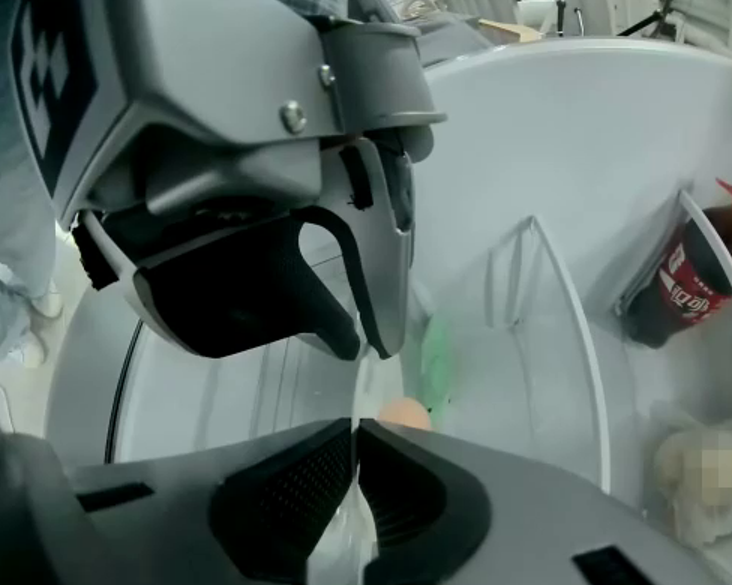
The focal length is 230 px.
[request] Give the depth of the surface at (x=476, y=254) relative to the camera.
(A) 44 cm
(B) 80 cm
(C) 25 cm
(D) 14 cm
[reply] C
[request] what depth is the surface at (x=480, y=194) at
(A) 32 cm
(B) 55 cm
(C) 18 cm
(D) 11 cm
[reply] C
[request] Need to know if the surface at (x=377, y=281) is further from the camera than the surface at (x=476, y=398).
(A) Yes
(B) No
[reply] B
[request] Can you tell me which is farther away, the surface at (x=456, y=351) or the surface at (x=519, y=405)?
(A) the surface at (x=519, y=405)
(B) the surface at (x=456, y=351)
[reply] B
[request] Distance of the surface at (x=476, y=254) relative to the surface at (x=476, y=398)?
(A) 15 cm
(B) 27 cm
(C) 49 cm
[reply] B
